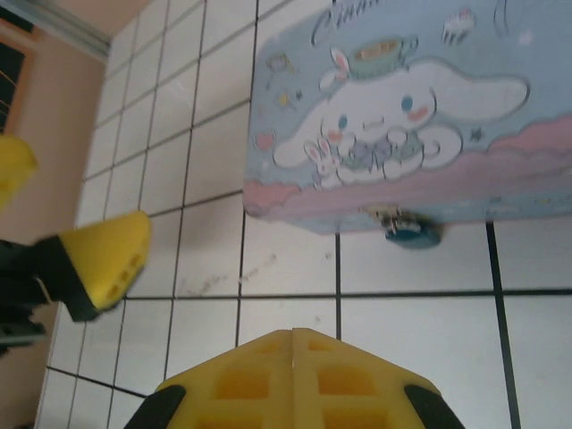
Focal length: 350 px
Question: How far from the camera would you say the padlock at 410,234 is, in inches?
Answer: 7.8 inches

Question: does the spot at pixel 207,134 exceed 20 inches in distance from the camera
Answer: nope

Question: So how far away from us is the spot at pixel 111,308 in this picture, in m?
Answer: 0.230 metres

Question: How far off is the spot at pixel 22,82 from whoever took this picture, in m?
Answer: 0.628 metres

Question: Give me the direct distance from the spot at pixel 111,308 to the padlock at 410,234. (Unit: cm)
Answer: 19.4 centimetres

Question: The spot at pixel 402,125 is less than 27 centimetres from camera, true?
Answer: yep

